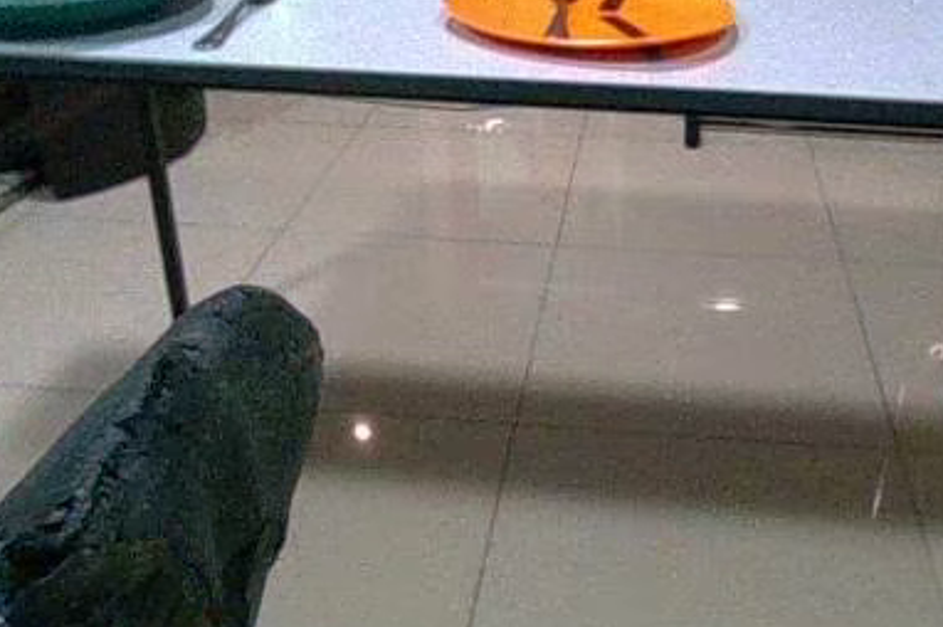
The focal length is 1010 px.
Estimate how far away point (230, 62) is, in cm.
65.8
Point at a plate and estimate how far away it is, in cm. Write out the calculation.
Location: (667, 3)
Edge pixels: (453, 19), (729, 1)
Apparent span = sqrt((729 - 453)**2 + (19 - 1)**2) = 277 px
True span ~ 20.8 cm
Distance = focal length * true span / apparent span = 1010 * 20.8 / 277 = 75.8 cm
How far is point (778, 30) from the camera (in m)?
0.744
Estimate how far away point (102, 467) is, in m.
0.065
